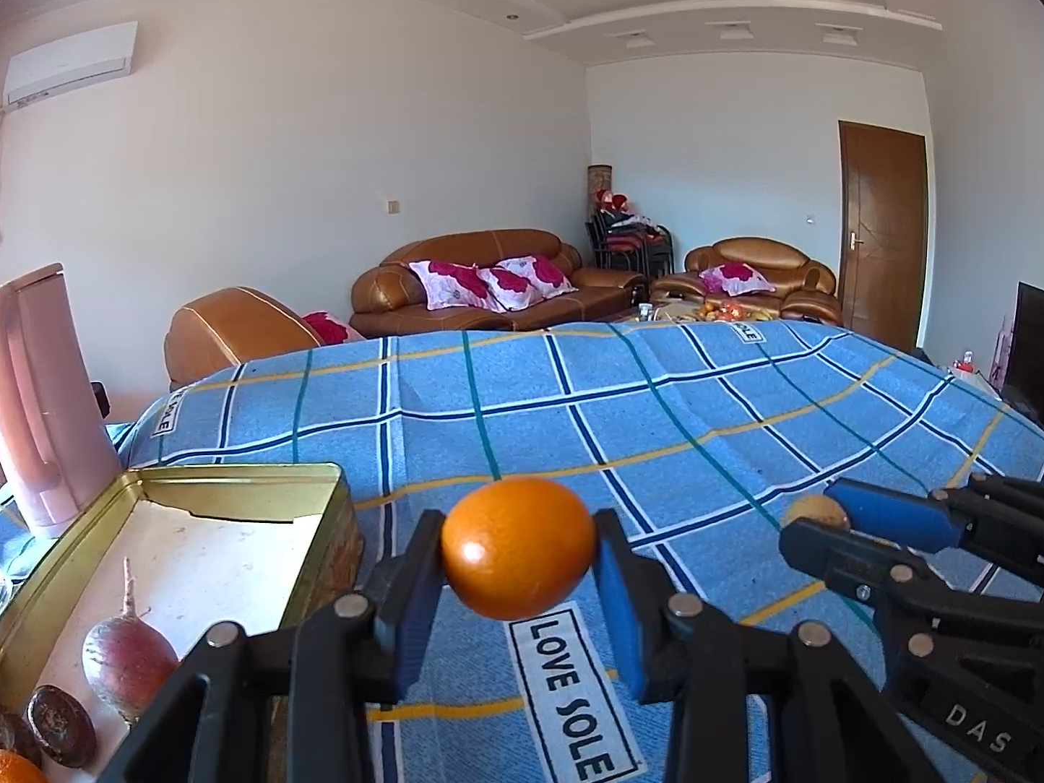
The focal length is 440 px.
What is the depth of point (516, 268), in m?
2.873
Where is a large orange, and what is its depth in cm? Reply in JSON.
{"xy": [521, 537], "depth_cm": 9.6}
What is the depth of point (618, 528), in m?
0.106
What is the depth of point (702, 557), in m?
0.220
